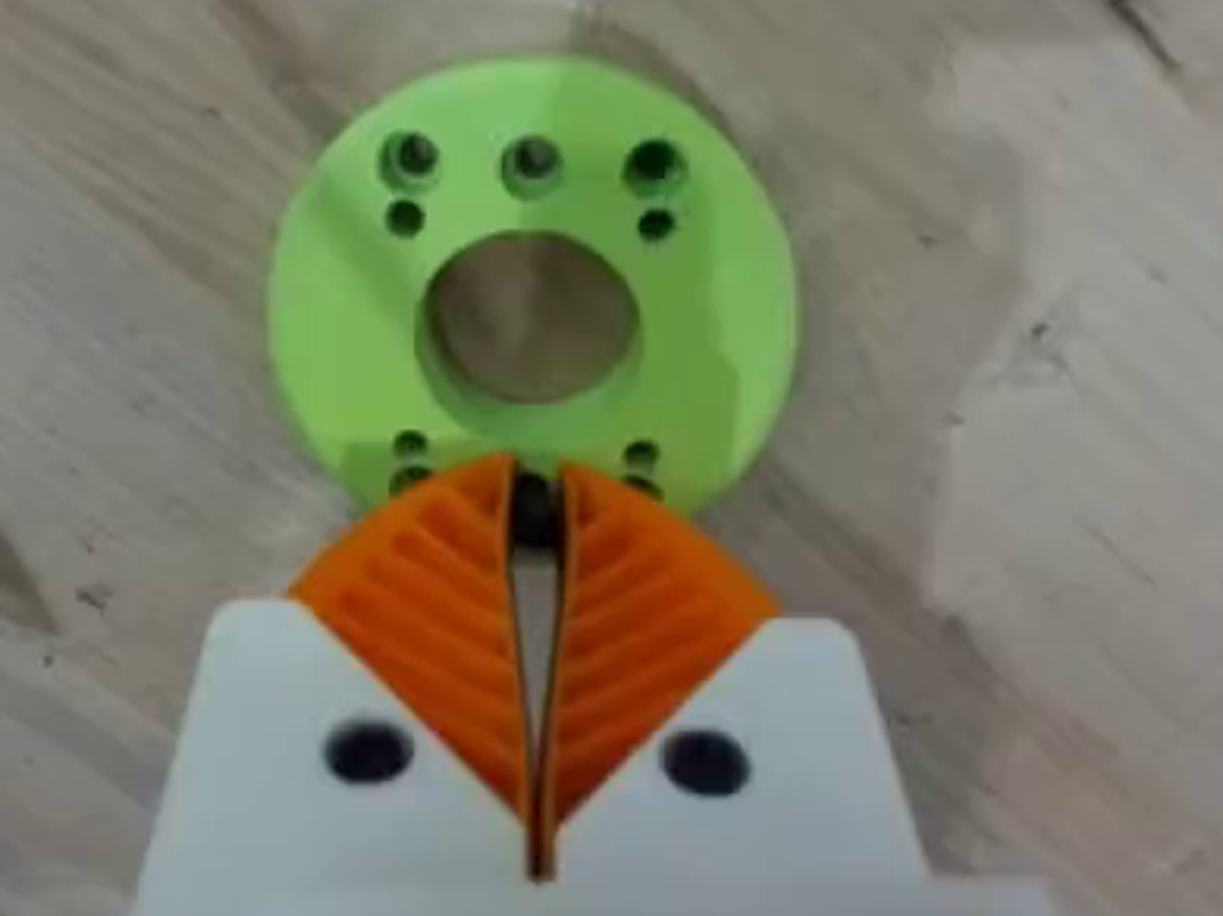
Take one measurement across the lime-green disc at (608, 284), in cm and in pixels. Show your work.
True size ≈ 9.0 cm
Opposite edges: (271, 274), (794, 290)
Size in the image = sqrt((794 - 271)^2 + (290 - 274)^2) = 523 px
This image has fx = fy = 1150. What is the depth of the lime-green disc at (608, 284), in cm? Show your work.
Depth = focal length * true size / size in the image = 1150 * 9.0 / 523 = 19.8 cm
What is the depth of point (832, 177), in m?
0.20
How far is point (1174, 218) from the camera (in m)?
0.19
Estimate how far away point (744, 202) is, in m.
0.20
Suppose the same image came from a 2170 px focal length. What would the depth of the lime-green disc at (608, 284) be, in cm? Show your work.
Depth = focal length * true size / size in the image = 2170 * 9.0 / 523 = 37.3 cm
